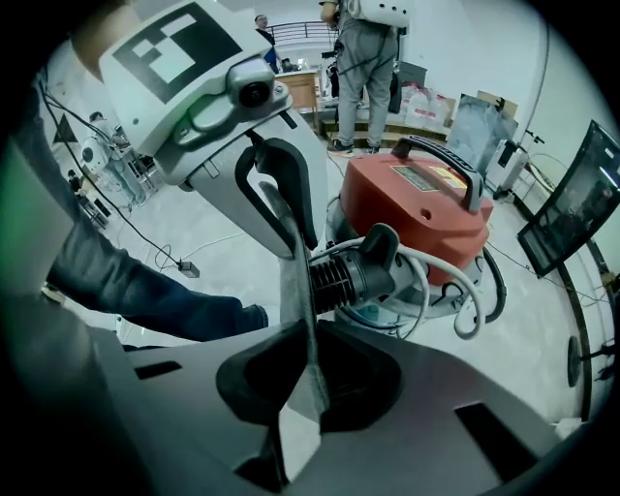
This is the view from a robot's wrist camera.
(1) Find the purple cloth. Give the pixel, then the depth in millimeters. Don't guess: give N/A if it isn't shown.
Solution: N/A
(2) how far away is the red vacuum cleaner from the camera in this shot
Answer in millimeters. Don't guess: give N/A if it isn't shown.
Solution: 116 mm.
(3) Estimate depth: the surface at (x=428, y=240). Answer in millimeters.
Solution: 114 mm.
